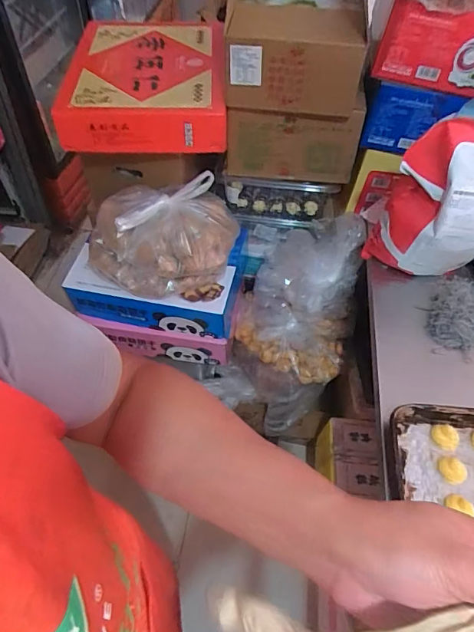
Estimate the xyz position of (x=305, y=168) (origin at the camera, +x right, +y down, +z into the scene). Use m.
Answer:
(0.157, -0.339, 1.005)

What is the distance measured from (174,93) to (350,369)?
0.77m

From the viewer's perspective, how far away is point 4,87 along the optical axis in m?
1.60

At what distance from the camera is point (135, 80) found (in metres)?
0.95

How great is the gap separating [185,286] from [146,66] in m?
0.51

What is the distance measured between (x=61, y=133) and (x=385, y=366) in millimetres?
824

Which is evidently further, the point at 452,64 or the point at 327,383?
the point at 327,383

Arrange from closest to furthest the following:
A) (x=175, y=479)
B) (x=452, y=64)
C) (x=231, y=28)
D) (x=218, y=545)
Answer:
1. (x=175, y=479)
2. (x=452, y=64)
3. (x=231, y=28)
4. (x=218, y=545)

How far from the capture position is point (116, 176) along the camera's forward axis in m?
1.11

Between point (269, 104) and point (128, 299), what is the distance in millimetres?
522

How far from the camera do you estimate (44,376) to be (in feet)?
0.97

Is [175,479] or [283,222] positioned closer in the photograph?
[175,479]

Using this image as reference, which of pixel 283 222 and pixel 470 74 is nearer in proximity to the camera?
pixel 470 74

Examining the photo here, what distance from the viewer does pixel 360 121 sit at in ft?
2.92

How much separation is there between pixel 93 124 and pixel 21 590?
2.870ft

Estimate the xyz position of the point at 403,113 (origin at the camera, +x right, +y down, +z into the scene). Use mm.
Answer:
(332, -404, 875)

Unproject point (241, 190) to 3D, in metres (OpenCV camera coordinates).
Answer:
(0.011, -0.315, 1.101)

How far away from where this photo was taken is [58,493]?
30.3 centimetres

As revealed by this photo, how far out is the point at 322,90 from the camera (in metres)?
0.83

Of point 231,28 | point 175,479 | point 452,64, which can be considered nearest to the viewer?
point 175,479

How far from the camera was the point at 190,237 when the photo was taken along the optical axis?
3.066 feet

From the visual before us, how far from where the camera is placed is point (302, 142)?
951mm

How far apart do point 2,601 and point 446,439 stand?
69.7 centimetres
